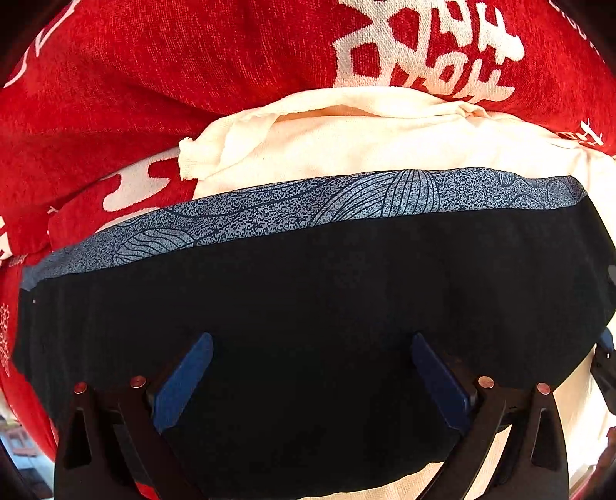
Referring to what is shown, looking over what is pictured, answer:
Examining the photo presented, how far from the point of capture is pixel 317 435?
0.110m

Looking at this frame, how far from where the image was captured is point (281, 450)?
0.106 meters

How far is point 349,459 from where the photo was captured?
98 mm

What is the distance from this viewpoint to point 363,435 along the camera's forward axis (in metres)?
0.107

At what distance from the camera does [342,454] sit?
0.101 metres

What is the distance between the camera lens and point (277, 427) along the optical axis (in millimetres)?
115

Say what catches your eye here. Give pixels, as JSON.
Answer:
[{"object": "cream cloth", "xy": [346, 142]}, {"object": "red blanket", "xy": [154, 77]}, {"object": "dark pants", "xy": [308, 307]}]

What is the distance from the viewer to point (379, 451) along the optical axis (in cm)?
10.0

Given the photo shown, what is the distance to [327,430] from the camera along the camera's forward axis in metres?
0.111
